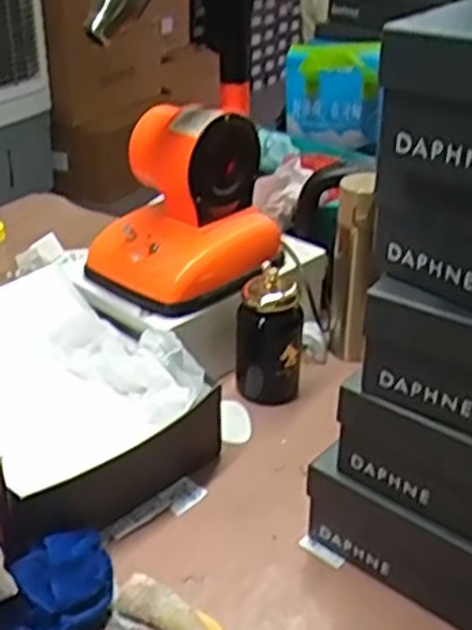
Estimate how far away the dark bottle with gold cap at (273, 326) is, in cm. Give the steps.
Endpoints: (273, 265), (265, 405)
Actual size ≈ 17.0 cm
Size in the image = √((273 − 265)² + (405 − 265)²) = 140 px
Focal length ≈ 790 px
Depth = focal length × actual size / size in the image = 790 × 17.0 / 140 = 95.9 cm
